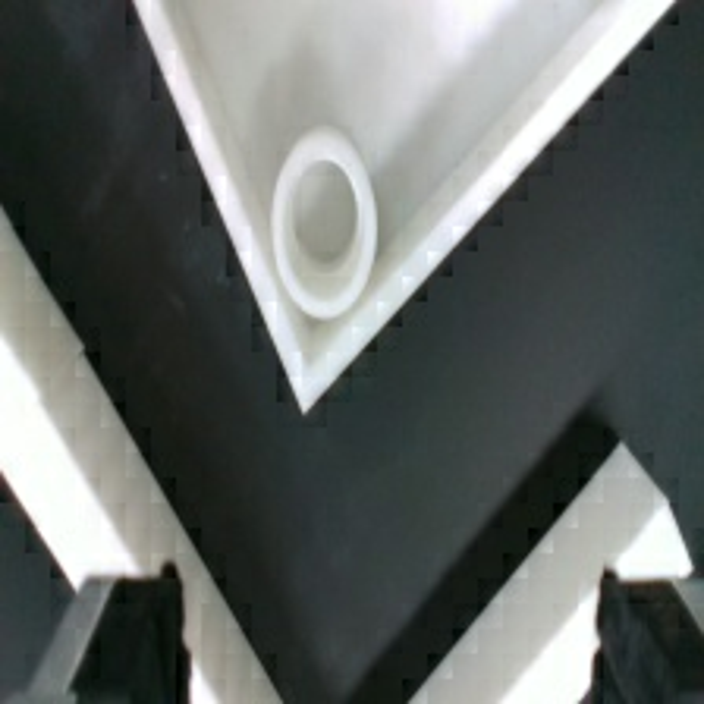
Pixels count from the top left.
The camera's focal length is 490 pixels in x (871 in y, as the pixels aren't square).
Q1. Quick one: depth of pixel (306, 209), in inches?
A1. 7.1 in

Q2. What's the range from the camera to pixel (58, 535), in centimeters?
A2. 16.1 cm

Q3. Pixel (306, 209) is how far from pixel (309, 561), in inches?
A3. 3.2 in

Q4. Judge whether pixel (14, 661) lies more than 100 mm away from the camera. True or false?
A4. true

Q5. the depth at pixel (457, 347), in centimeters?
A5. 19.2 cm

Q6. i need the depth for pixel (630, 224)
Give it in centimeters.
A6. 18.9 cm

